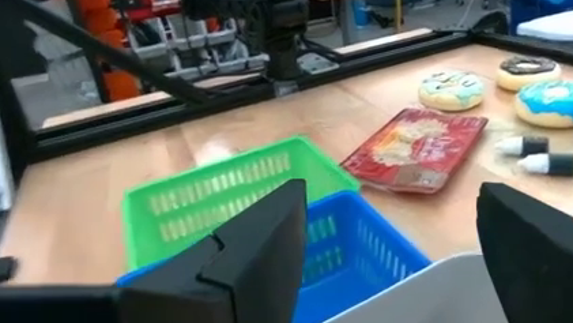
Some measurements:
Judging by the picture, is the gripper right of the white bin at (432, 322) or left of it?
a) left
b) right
a)
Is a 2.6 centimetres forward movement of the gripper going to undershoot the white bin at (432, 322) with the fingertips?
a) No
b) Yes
b)
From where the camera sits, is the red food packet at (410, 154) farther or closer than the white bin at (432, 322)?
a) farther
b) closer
a)
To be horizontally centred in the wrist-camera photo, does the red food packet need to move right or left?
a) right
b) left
b)
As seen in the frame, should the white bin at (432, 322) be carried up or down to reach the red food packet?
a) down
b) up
b)
